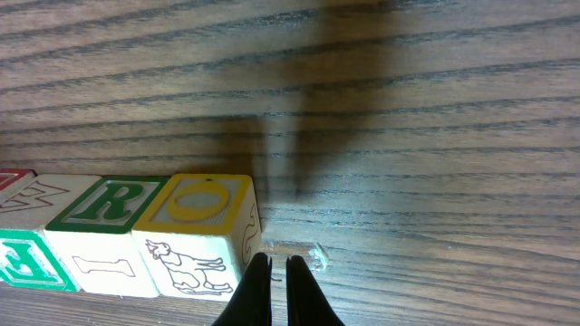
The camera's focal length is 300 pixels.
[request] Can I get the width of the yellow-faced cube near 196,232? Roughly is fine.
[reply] The real width of the yellow-faced cube near 196,232 is roughly 0.04 m.
